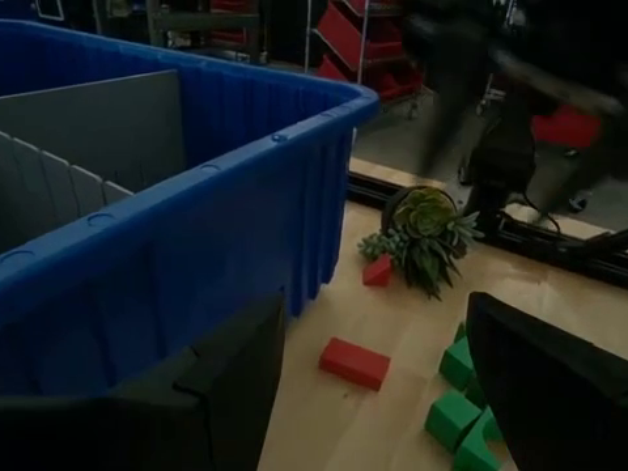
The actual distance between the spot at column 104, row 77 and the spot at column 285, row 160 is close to 402 mm.
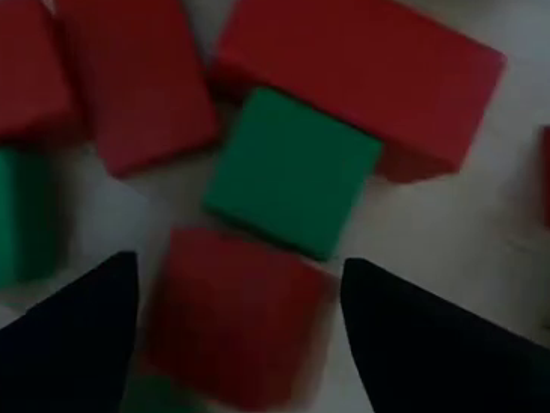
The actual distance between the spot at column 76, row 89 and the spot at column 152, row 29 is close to 24 mm.
